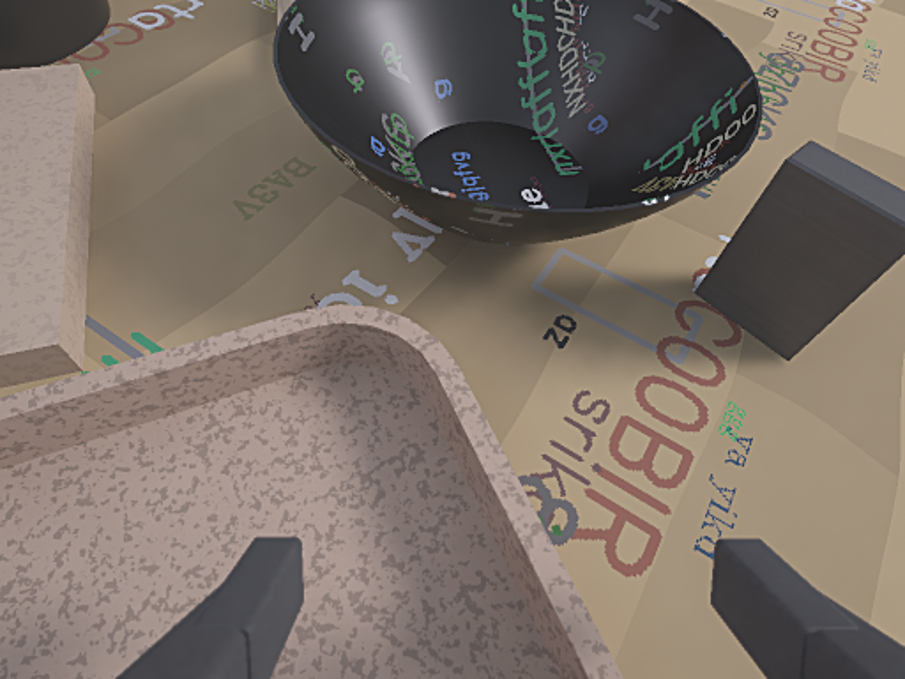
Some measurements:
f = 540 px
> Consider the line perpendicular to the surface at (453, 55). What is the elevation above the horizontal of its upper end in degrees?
41
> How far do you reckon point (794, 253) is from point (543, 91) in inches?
4.9
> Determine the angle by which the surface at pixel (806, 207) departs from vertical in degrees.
0
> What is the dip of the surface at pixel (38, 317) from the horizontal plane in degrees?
0
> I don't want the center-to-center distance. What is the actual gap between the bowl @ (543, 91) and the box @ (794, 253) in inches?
0.4
